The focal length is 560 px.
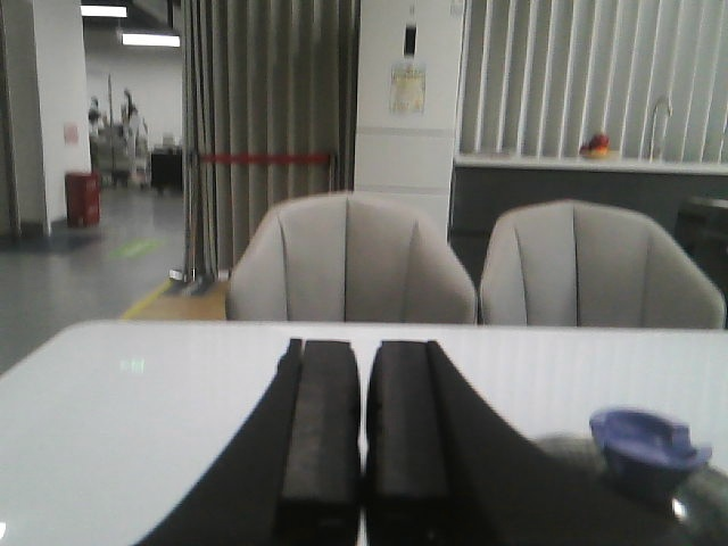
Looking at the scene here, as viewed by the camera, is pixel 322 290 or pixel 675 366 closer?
pixel 675 366

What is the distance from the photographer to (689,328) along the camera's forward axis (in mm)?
1093

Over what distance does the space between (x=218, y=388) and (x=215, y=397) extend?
0.022 m

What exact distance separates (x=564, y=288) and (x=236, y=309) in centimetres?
68.6

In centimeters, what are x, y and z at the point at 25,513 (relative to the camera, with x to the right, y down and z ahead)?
(-25.6, 20.1, 42.3)

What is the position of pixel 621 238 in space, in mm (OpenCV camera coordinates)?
(544, -20, 1190)

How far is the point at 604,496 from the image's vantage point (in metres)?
0.072

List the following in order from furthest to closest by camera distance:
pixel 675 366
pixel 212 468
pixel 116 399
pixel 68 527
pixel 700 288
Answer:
pixel 700 288, pixel 675 366, pixel 116 399, pixel 68 527, pixel 212 468

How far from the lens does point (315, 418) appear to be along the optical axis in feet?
0.291

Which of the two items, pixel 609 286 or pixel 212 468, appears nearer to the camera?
pixel 212 468

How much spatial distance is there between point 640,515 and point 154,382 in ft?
2.143

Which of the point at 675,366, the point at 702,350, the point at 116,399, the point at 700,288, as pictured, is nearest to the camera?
the point at 116,399

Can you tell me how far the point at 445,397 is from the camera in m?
0.093

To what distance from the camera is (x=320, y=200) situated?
1.186 metres

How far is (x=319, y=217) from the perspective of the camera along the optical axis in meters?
1.159

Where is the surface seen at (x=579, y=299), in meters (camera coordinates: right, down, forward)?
(0.459, 0.112, 1.200)

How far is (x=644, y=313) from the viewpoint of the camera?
1.154 m

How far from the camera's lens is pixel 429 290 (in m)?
1.107

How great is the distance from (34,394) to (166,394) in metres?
0.138

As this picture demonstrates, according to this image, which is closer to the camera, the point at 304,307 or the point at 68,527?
the point at 68,527

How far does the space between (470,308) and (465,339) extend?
0.248 m

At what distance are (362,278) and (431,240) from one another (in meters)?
0.164

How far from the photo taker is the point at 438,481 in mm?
80
